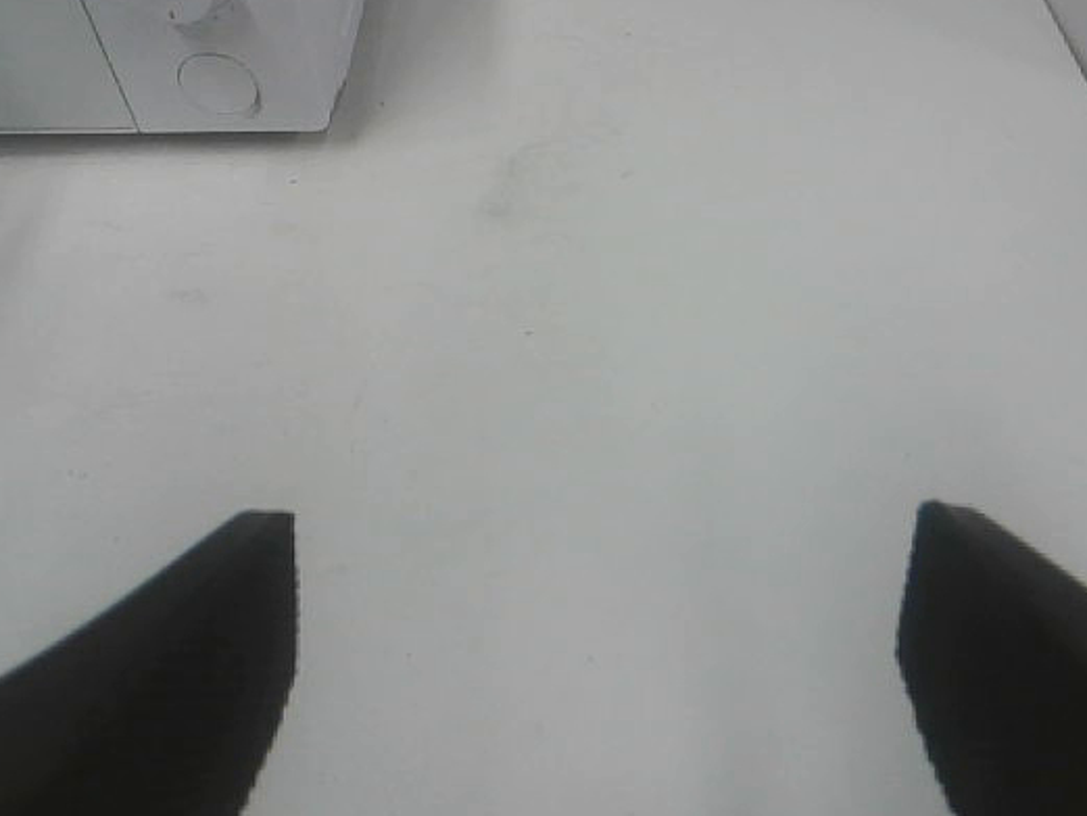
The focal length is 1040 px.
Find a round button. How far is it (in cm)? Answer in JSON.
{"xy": [218, 82], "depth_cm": 49.3}
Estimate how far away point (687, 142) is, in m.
0.54
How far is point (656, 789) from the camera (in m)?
0.34
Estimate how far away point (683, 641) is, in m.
0.37
